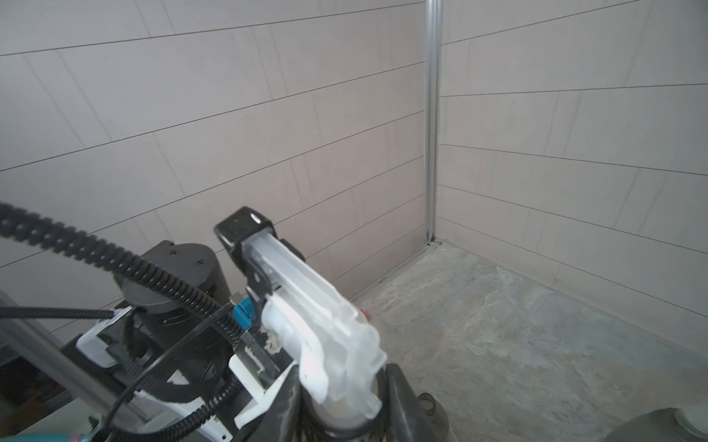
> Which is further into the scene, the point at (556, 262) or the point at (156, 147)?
point at (556, 262)
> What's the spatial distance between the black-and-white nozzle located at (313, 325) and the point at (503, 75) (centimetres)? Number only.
72.3
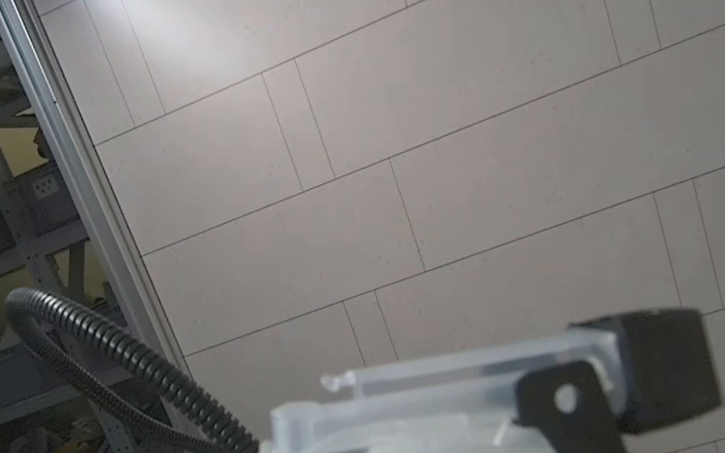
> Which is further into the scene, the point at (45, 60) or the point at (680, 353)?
point at (45, 60)
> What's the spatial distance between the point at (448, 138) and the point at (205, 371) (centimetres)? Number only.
37.5
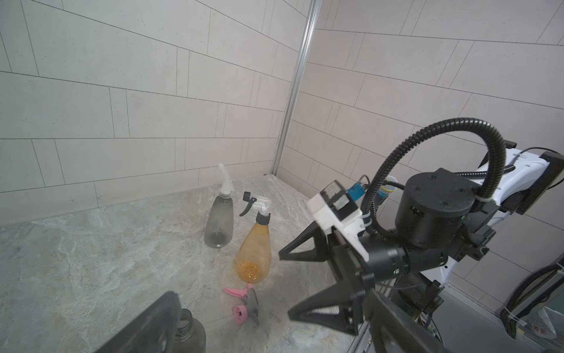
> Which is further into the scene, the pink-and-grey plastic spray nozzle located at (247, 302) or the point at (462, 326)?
point at (462, 326)
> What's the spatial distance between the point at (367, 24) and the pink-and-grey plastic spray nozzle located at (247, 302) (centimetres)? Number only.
93.9
